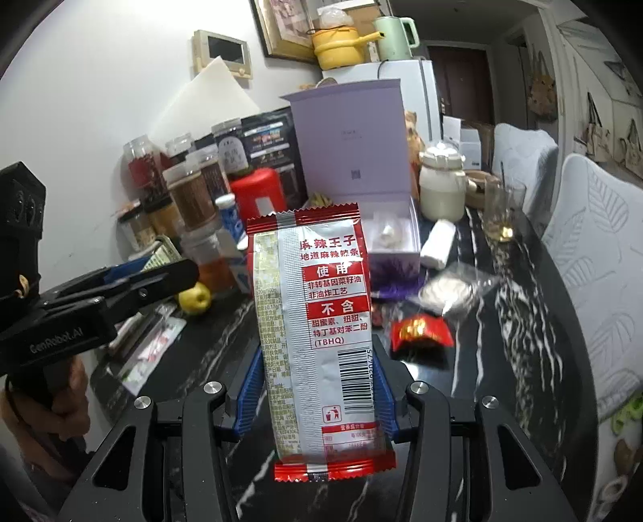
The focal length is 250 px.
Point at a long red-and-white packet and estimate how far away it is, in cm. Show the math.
Position in the image: (306, 258)
Endpoints: (262, 351), (371, 338)
Size in pixels = sqrt((371 - 262)**2 + (351 - 338)**2) = 110 px
Actual size ~ 4.6 cm
Depth = focal length * actual size / size in pixels = 250 * 4.6 / 110 = 10.5 cm
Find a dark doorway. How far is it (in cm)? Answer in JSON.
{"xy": [463, 102], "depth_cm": 249.8}
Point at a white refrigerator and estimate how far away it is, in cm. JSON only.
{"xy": [416, 75], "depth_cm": 74.0}
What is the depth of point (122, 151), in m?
0.333
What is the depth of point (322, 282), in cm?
10.8
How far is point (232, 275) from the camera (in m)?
0.385
